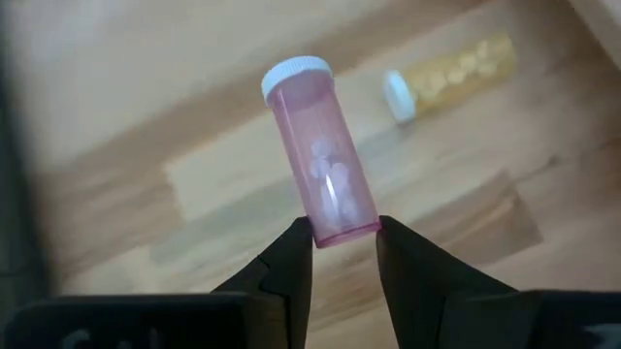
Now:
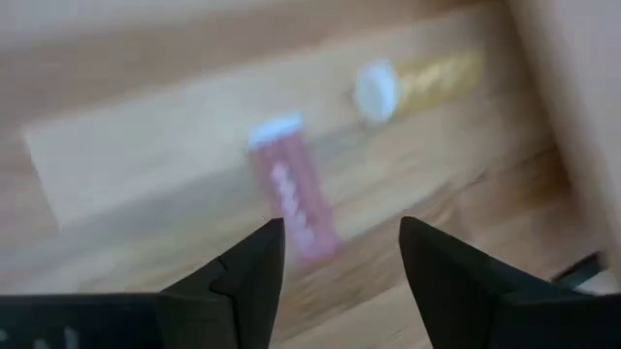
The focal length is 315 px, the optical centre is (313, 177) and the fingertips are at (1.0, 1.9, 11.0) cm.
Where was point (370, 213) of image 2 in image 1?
[414, 208]
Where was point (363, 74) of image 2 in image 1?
[385, 82]
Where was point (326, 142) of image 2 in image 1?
[367, 145]
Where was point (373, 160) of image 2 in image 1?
[413, 157]
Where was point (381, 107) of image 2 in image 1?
[400, 107]
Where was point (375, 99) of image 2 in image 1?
[396, 102]
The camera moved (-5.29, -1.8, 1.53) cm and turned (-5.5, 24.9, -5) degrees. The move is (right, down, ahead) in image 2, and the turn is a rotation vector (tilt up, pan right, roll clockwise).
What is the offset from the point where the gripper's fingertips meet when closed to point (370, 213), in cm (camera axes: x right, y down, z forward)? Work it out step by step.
In image 1: (414, 208)
Lens distortion: small
Corrected for the turn = (414, 208) rotated by (5.5, -24.9, 5) degrees = (272, 179)
Shift in x = 272 − 370 = -98 px
Pixels from centre = 272 − 313 = -41 px
Depth = (focal length × move right − pixels from centre × move ahead) / shift = (315 × (-5.29) − (-41) × 1.53) / (-98) = (-1666.35 − (-62.73)) / (-98) = -1603.62 / (-98) = 16.4 cm
Right of the camera = (x − centre x) × depth / focal length = (370 − 313) × 16.4 / 315 = 3.0 cm
Down from the camera = (y − centre y) × depth / focal length = (213 − 177) × 16.4 / 315 = 1.9 cm
From the fingertips = (right, down, depth) − fingertips = (3.0, 1.9, 16.4) − (1.0, 1.9, 11.0) = (2.0, 0.0, 5.4) cm
If I closed now, would that point be between the fingertips? no
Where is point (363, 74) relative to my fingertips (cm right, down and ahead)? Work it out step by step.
In image 1: (385, 82)
Lens distortion: small
Corrected for the turn = (385, 82) rotated by (5.5, -24.9, 5) degrees = (256, 49)
Shift in x = 256 − 363 = -107 px
Pixels from centre = 256 − 313 = -57 px
Depth = (focal length × move right − pixels from centre × move ahead) / shift = (315 × (-5.29) − (-57) × 1.53) / (-107) = (-1666.35 − (-87.21)) / (-107) = -1579.14 / (-107) = 14.8 cm
Right of the camera = (x − centre x) × depth / focal length = (363 − 313) × 14.8 / 315 = 2.3 cm
Down from the camera = (y − centre y) × depth / focal length = (74 − 177) × 14.8 / 315 = -4.8 cm
From the fingertips = (right, down, depth) − fingertips = (2.3, -4.8, 14.8) − (1.0, 1.9, 11.0) = (1.3, -6.7, 3.8) cm
If I closed now, would that point be between the fingertips? no
